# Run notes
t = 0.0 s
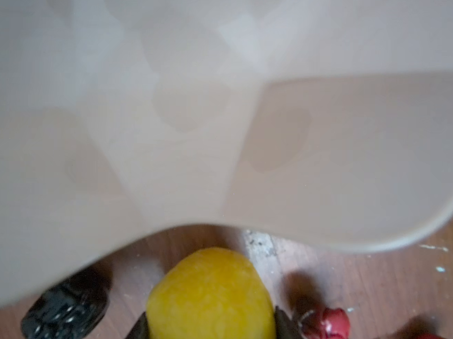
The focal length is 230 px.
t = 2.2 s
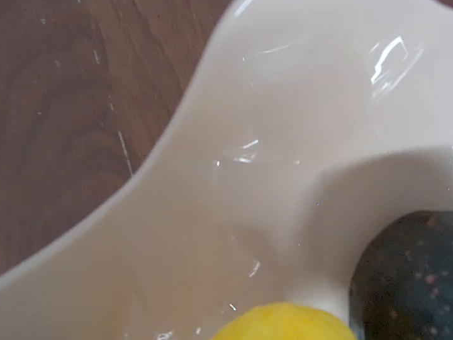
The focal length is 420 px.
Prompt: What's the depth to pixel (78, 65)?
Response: roughly 153 mm

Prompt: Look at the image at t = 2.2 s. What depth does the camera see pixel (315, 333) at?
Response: roughly 80 mm

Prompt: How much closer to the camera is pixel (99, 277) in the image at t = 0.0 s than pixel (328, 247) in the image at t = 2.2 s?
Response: 23 mm

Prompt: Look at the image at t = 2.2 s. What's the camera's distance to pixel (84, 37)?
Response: roughly 153 mm

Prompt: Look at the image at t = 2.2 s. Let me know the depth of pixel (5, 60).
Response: roughly 153 mm

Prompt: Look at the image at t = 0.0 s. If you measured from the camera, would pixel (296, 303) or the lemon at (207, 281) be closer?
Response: the lemon at (207, 281)

